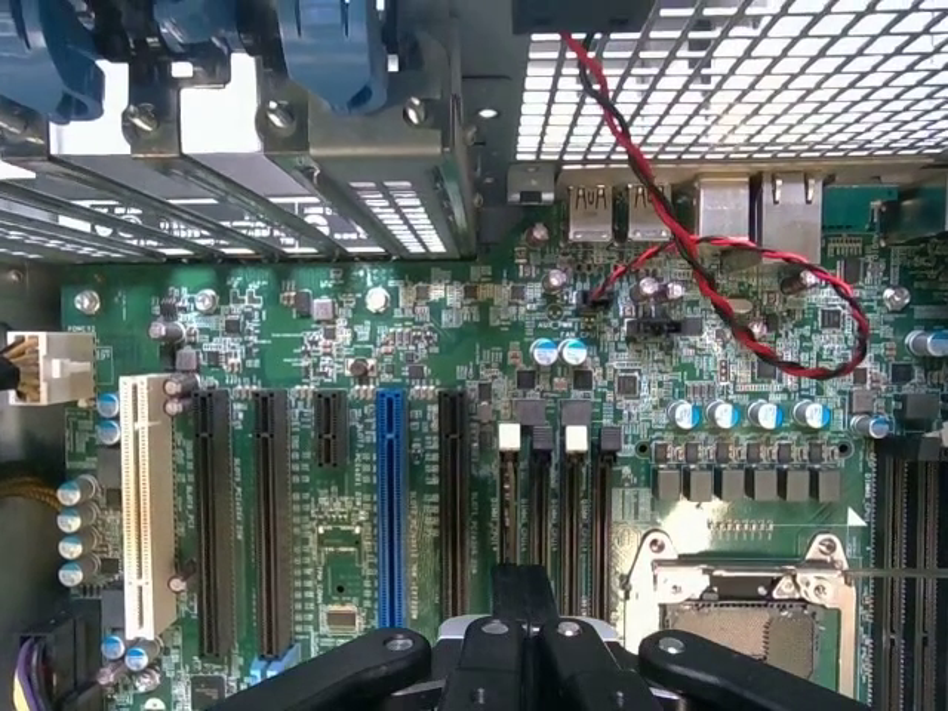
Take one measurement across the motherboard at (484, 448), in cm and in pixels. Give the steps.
Physical span ~ 27.9 cm
Edges: (68, 455), (926, 442)
Span in the image = sqrt((926 - 68)**2 + (455 - 442)**2) = 858 px
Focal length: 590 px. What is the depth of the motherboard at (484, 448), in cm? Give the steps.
Depth = focal length * physical span / span in the image = 590 * 27.9 / 858 = 19.2 cm
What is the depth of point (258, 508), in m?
0.195
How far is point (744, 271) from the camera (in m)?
0.192
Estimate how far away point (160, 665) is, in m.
0.204
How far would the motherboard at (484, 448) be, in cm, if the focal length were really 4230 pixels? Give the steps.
Depth = focal length * physical span / span in the image = 4230 * 27.9 / 858 = 137.5 cm
